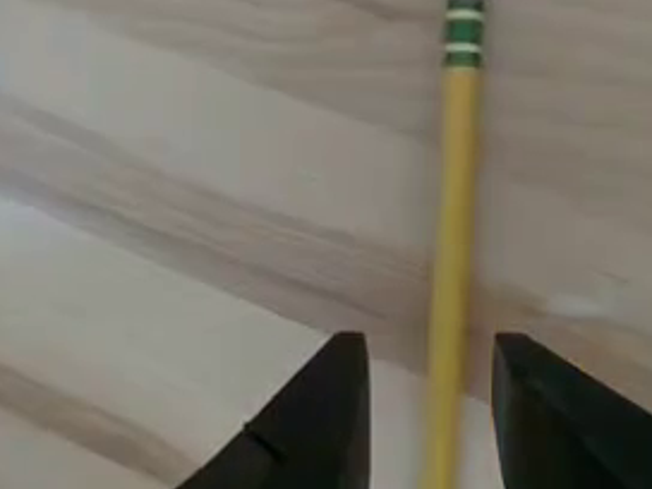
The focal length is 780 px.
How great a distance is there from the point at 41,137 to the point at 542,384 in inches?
5.28

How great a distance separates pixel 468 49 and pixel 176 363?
0.091m

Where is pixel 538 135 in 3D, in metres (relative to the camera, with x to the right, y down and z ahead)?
(0.043, -0.022, 0.154)

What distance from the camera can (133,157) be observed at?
174mm

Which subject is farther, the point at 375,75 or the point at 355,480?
the point at 375,75

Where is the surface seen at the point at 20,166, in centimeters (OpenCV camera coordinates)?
(-7.0, -1.8, 18.0)

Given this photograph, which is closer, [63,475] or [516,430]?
[516,430]

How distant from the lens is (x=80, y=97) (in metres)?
0.176

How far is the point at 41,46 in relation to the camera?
7.01 inches

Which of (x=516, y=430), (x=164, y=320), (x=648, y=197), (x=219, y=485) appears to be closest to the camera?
(x=219, y=485)

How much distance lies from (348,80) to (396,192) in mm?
26

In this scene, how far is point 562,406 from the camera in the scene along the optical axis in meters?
0.080

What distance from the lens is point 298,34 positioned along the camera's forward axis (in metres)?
0.165

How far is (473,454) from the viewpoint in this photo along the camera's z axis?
0.158 meters

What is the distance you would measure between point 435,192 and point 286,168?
1.26 inches

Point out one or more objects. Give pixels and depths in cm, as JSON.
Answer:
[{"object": "yellow pencil", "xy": [454, 195], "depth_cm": 15.5}]

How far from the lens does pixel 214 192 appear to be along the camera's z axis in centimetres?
17.0

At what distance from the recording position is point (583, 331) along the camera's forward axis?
15.3cm
